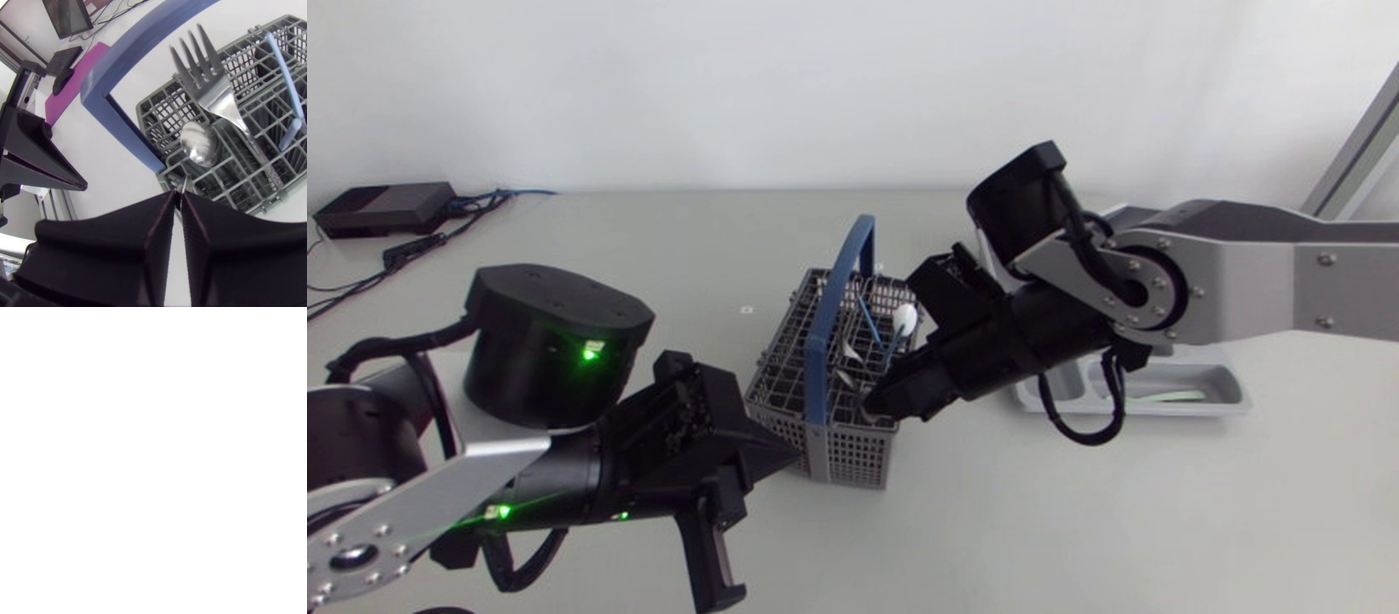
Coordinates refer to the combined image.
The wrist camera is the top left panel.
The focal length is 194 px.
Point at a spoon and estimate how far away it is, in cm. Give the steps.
Location: (199, 144)
Opposite edges: (185, 123), (214, 163)
Span in the image = √((214 - 185)² + (163 - 123)²) = 49 px
True span ≈ 3.3 cm
Distance = focal length · true span / span in the image = 194 · 3.3 / 49 = 13.1 cm
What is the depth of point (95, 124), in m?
0.422
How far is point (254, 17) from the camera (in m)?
0.367
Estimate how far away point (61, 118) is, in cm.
52.9
